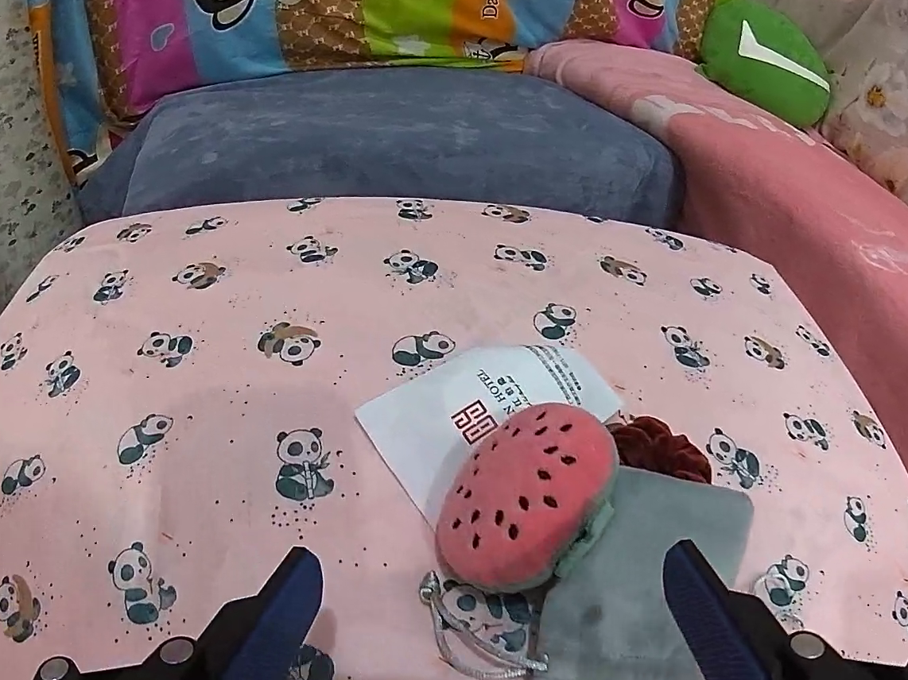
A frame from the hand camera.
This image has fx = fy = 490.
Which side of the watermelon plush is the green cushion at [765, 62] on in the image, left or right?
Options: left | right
right
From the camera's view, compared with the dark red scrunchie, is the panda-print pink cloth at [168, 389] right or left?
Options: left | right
left
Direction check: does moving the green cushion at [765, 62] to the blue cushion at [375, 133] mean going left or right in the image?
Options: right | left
left
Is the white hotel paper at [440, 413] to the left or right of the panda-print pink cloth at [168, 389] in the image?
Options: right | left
right
